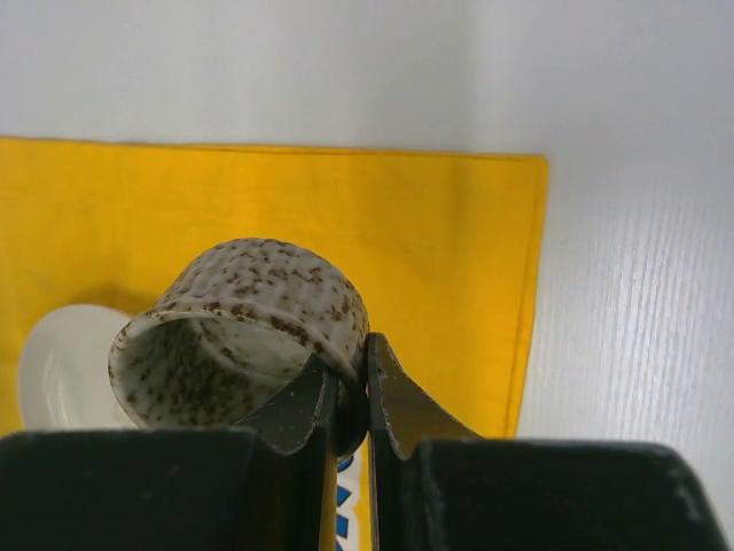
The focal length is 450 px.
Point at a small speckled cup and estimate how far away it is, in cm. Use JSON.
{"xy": [289, 292], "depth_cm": 11.3}
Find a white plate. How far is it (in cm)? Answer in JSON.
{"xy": [64, 393], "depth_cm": 35.8}
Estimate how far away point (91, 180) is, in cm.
30.4
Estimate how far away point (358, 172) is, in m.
0.239
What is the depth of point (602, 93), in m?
0.194
